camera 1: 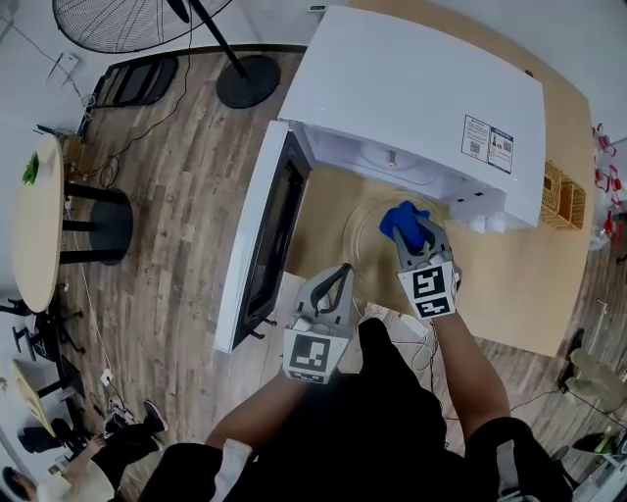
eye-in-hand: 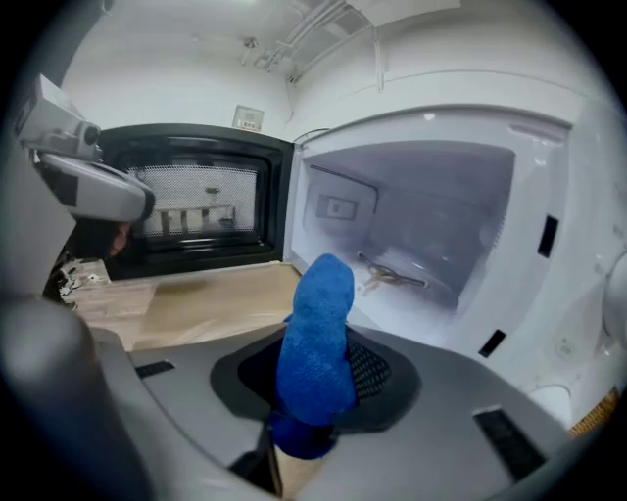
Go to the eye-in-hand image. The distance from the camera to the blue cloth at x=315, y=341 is 7.7 cm.
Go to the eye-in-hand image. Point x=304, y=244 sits 30.1 cm from the camera.
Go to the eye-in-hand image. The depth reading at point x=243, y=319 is 17.3 cm.
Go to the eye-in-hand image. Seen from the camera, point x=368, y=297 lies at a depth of 19.7 cm.
